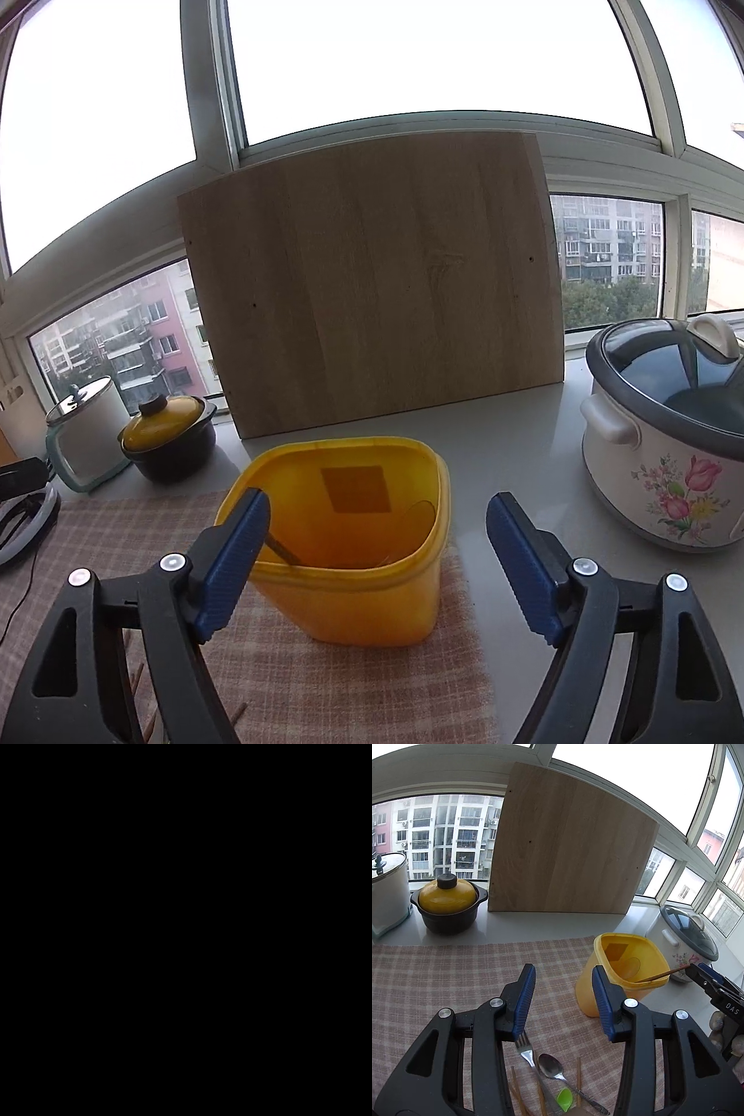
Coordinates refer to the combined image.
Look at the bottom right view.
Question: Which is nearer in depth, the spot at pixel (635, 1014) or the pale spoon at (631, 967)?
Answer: the spot at pixel (635, 1014)

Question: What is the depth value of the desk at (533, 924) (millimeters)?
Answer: approximately 496 millimeters

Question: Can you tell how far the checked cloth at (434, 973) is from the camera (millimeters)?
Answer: approximately 282 millimeters

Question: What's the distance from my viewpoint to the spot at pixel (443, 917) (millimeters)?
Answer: approximately 312 millimeters

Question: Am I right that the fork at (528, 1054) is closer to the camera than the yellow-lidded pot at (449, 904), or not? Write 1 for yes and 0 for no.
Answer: 1

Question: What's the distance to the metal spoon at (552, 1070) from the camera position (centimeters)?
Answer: approximately 21.6 centimeters

